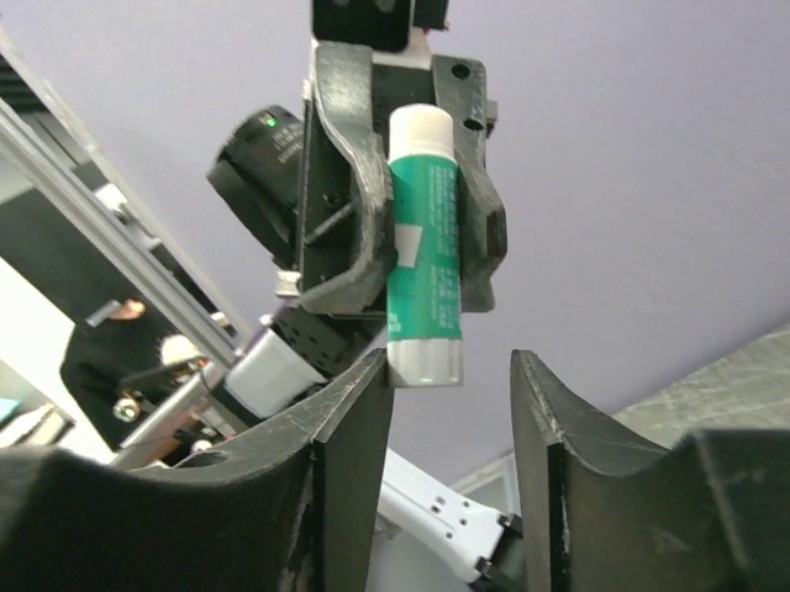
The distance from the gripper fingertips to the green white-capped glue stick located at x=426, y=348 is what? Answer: The gap is 1.9 cm.
